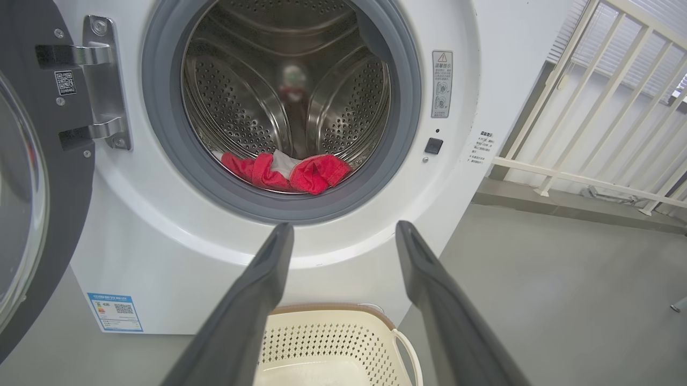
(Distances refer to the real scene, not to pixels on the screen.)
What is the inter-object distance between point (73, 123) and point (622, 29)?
1767mm

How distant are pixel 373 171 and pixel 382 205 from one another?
6.4cm

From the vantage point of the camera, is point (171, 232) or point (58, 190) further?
point (171, 232)

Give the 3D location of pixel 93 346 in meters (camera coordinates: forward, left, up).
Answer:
(0.462, 0.463, -0.297)

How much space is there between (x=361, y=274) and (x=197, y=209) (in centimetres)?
29.5

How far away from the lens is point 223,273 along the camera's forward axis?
1.411 feet

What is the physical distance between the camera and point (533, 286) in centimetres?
88.6

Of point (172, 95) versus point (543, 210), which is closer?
point (172, 95)

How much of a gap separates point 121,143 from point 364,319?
1.587ft

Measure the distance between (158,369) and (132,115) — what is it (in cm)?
45.2

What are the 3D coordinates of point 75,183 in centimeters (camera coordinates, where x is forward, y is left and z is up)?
(26.1, 27.7, 0.5)

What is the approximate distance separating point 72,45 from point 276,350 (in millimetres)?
538

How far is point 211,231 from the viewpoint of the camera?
15.89 inches

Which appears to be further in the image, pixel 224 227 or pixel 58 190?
pixel 224 227

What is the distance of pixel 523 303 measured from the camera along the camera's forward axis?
2.655 feet

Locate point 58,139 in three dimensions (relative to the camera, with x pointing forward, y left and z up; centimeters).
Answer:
(23.2, 26.4, 4.5)

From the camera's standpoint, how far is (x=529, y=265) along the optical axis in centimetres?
99.0

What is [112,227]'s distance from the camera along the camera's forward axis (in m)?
0.36

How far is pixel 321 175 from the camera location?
0.46 metres

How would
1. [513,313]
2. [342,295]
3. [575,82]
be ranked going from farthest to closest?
[575,82]
[513,313]
[342,295]

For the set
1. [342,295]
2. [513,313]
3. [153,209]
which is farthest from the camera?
[513,313]

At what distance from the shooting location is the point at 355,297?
513mm

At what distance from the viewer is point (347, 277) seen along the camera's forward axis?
0.48 m
